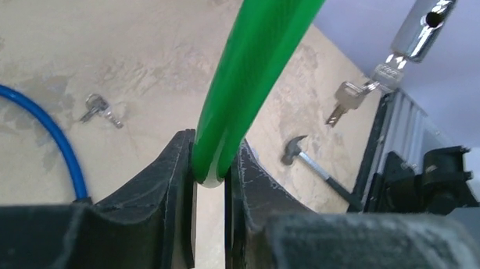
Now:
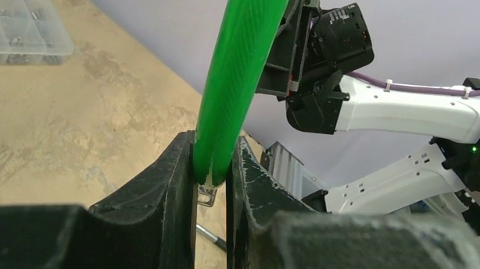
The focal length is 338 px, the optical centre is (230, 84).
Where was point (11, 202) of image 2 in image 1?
[146, 114]
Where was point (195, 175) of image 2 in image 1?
on the gripper
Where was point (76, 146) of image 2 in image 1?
[199, 70]
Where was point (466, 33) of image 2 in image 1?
out of view
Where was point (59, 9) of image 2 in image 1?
out of view
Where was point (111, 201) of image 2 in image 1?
on the gripper
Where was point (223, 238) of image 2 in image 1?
[333, 177]
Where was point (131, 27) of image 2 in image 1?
out of view
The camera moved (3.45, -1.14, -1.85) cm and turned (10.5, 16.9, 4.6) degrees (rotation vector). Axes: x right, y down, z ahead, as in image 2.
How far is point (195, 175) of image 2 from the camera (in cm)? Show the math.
In image 1: it moves with the camera, so can't triangulate
Depth by eye ~ 11.1 cm
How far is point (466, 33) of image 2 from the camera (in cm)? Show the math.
In image 1: out of view, so can't triangulate
Depth by eye ~ 66.1 cm
